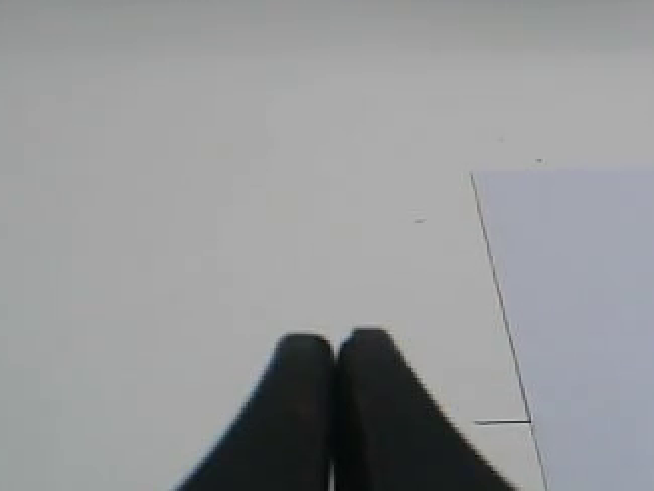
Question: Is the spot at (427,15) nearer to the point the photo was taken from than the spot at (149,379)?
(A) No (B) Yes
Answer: A

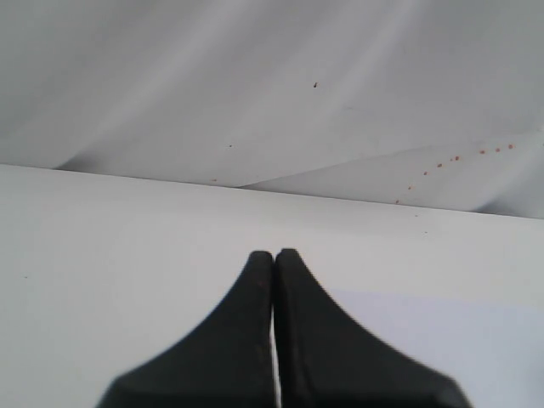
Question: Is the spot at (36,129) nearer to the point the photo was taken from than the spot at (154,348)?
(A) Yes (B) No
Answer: B

